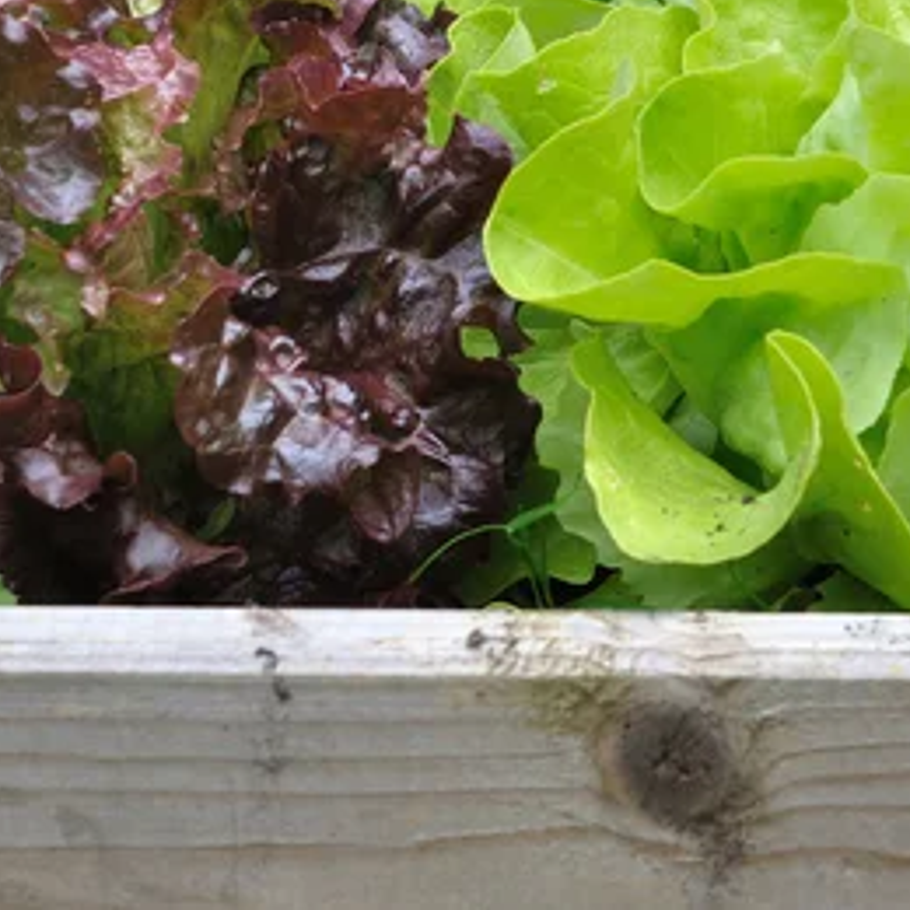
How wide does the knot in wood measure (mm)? around 37 mm
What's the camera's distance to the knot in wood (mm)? around 932 mm
